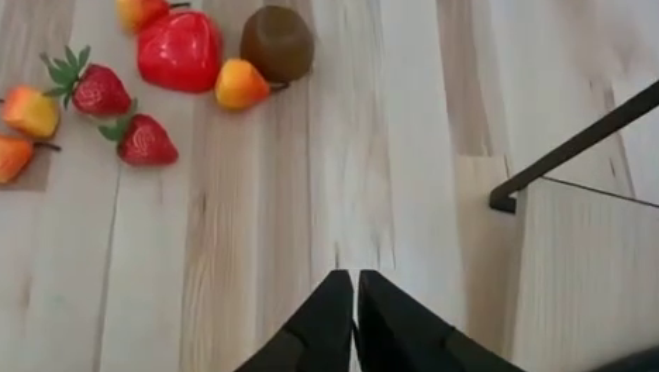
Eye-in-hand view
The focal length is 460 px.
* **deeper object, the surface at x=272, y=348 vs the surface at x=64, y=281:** surface at x=64, y=281
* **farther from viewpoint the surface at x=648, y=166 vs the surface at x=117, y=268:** surface at x=648, y=166
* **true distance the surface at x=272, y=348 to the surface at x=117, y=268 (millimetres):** 235
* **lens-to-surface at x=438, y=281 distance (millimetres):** 291
